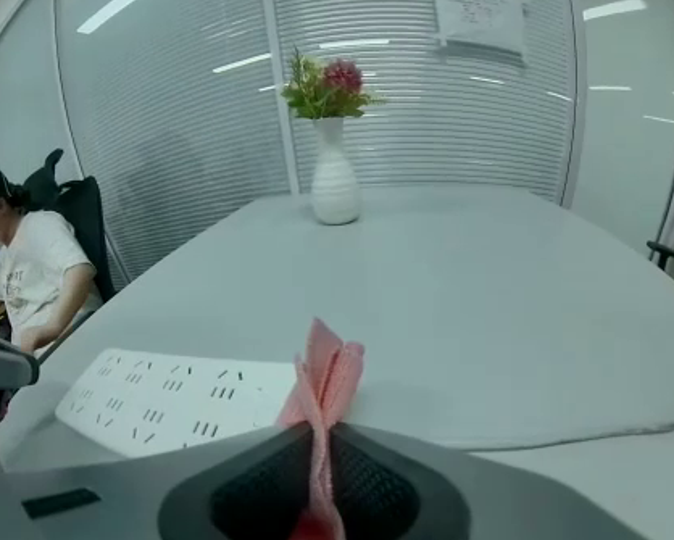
Let me know whether the folded cloth @ (x=326, y=368) is farther from the camera than 2.1 inches. Yep
What's the z-distance of the spot at (x=187, y=427) from the camera, in inches? Its depth is about 4.3 inches.
Could you check which is nearer to the camera, the spot at (x=408, y=445) or the power strip @ (x=179, y=387)? It looks like the spot at (x=408, y=445) is nearer.
Give the 3D distance separating the spot at (x=524, y=379) and the folded cloth @ (x=326, y=368). (in inches) My estimate is 6.2 inches.
Find the depth of the spot at (x=428, y=465). (in inches) Around 2.3 inches.
What's the camera depth reading for the spot at (x=434, y=210), in inches? 21.5 inches or so.
What's the straight distance from the spot at (x=466, y=263) over to the power strip @ (x=179, y=387), in inches? It comes to 13.5 inches.
Between the spot at (x=434, y=210) and the spot at (x=428, y=465), how far is it, in inches? Straight line: 22.1 inches.
